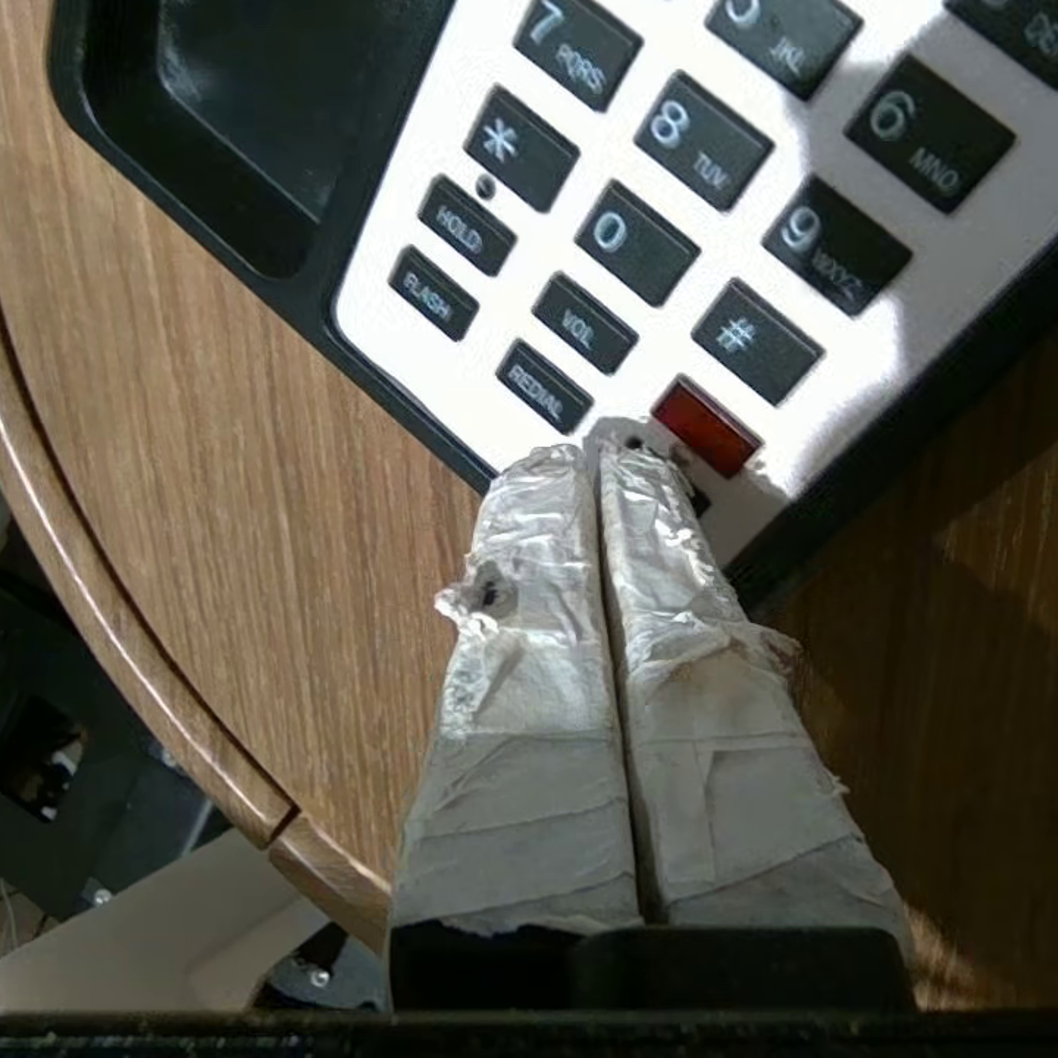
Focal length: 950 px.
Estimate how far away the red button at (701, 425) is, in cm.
12.9
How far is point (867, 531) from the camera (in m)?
0.160
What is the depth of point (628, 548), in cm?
10.5
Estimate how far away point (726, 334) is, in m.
0.120
